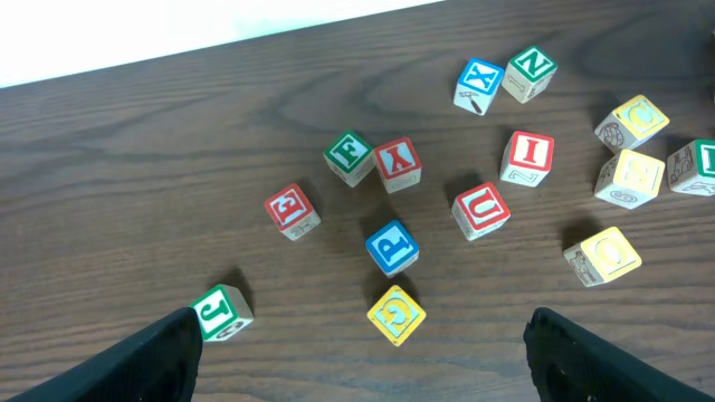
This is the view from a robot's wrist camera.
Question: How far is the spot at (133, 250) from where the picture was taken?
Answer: Around 31.7 cm.

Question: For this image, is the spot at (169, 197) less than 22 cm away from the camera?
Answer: No.

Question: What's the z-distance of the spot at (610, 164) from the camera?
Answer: Around 27.6 cm.

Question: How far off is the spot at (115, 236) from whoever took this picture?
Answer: Around 32.4 cm.

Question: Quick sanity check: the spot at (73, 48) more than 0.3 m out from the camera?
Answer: Yes.

